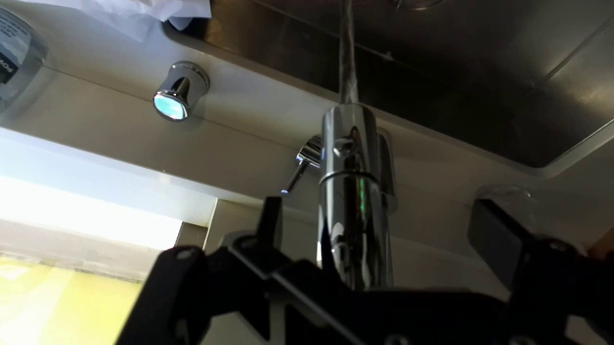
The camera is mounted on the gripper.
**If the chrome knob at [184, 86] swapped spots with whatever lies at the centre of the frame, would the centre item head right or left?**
left

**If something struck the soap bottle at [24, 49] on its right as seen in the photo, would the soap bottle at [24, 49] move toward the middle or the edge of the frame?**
the edge

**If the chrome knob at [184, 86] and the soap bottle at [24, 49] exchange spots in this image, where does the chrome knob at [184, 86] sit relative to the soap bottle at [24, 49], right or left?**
left

